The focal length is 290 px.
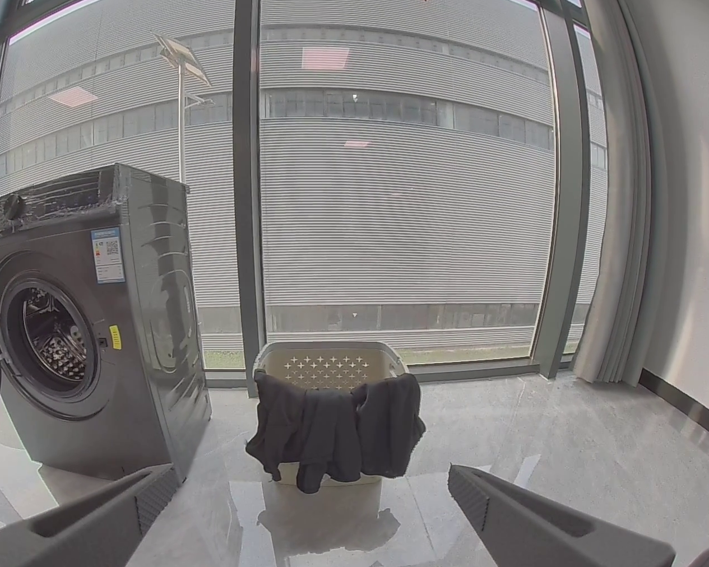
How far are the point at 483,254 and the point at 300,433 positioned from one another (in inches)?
44.90

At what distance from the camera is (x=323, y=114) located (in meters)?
1.086

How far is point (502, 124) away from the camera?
4.022 feet

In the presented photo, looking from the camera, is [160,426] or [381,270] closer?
[160,426]

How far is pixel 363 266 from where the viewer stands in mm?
1239

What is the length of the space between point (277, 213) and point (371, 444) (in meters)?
0.904

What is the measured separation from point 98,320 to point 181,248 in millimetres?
334

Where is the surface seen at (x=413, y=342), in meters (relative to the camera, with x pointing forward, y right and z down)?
(1.355, 0.282, 0.269)

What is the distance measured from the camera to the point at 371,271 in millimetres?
1251

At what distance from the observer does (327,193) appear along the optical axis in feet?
3.784

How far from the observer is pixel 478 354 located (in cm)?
143.9

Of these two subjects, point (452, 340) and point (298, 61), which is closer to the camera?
point (298, 61)

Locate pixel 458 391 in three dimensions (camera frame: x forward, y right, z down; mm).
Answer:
(1233, 477, 469)

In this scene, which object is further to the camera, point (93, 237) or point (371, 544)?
point (371, 544)

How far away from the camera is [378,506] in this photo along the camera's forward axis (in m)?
0.634

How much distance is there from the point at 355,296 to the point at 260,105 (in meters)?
0.875

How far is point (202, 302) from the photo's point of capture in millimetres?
1128

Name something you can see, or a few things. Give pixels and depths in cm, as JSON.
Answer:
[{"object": "basket", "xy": [333, 361], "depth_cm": 86.1}]
